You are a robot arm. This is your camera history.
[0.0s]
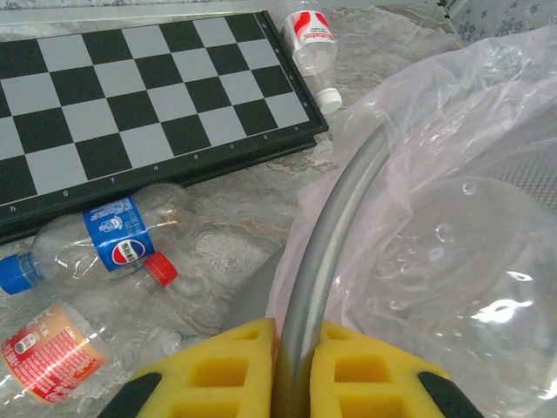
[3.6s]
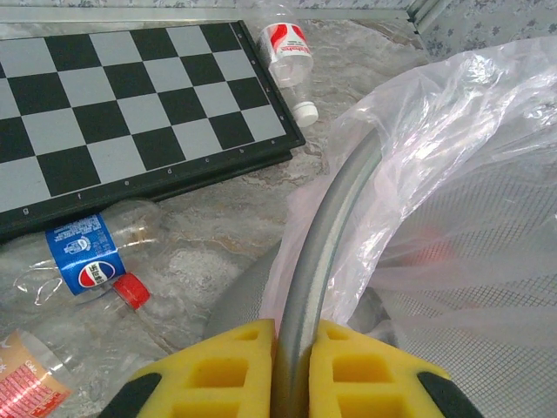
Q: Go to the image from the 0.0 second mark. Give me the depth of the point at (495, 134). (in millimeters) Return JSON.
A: {"estimate_mm": 136}
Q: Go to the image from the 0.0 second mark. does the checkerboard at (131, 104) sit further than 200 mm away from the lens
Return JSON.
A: {"estimate": true}
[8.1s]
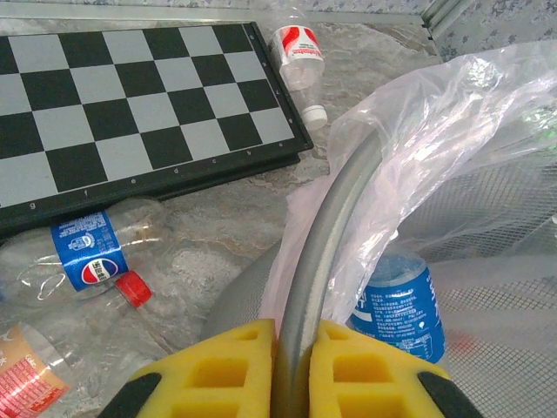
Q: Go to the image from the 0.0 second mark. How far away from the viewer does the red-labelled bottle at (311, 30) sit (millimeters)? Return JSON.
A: {"estimate_mm": 412}
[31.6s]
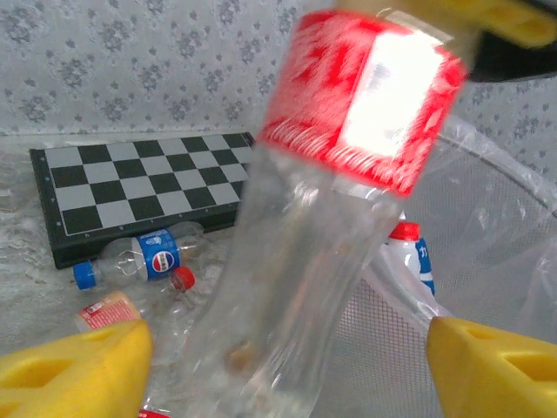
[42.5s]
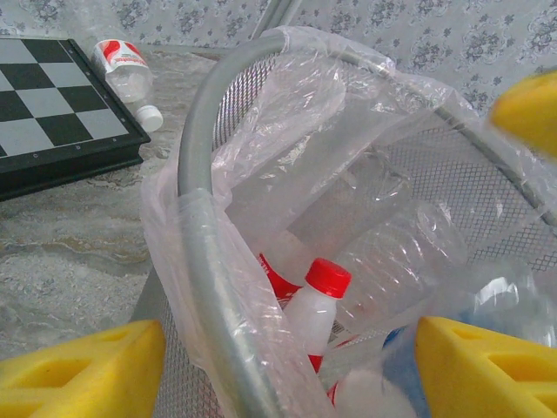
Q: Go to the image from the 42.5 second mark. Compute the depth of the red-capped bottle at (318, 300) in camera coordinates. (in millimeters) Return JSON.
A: {"estimate_mm": 236}
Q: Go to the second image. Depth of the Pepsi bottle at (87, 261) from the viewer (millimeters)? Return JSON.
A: {"estimate_mm": 262}
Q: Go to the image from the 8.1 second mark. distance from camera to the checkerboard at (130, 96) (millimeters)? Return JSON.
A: {"estimate_mm": 334}
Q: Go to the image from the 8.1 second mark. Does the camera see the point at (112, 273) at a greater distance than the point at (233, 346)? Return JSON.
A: {"estimate": true}
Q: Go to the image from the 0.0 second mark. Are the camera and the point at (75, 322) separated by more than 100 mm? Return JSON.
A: {"estimate": true}
